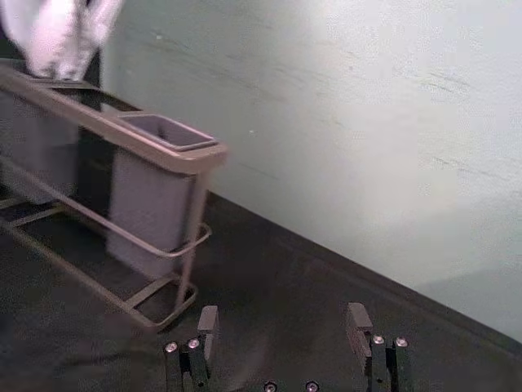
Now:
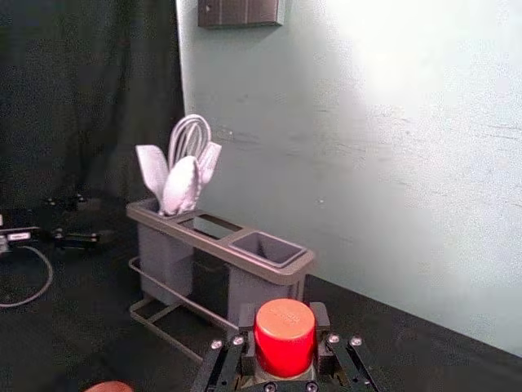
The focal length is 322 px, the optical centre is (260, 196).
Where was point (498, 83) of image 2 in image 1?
[447, 28]
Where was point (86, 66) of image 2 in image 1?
out of view
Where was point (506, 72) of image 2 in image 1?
[457, 16]
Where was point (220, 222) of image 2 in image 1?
[115, 102]
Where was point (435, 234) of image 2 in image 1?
[357, 179]
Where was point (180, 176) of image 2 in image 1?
[53, 16]
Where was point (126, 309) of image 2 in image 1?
out of view
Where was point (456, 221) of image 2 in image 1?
[379, 168]
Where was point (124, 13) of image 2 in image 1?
out of view
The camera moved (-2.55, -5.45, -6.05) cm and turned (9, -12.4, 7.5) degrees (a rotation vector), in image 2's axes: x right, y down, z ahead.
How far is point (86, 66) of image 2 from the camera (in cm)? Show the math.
Same point in image 1: out of view, so can't triangulate
Depth by eye: about 82.7 cm
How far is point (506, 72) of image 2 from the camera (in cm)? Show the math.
Same point in image 1: (457, 16)
Lens distortion: small
With the camera's turn undone = (457, 16) rotated by (-9, 12.4, -7.5) degrees = (519, 25)
Shift in y = 25 - 72 = -47 px
Pixels from centre = 25 - 196 = -171 px
Depth = (focal length * move down - pixels from centre * move ahead) / shift = (322 * (-5.45) - (-171) * (-6.05)) / (-47) = (-1754.9 - 1034.55) / (-47) = -2789.45 / (-47) = 59.3 cm
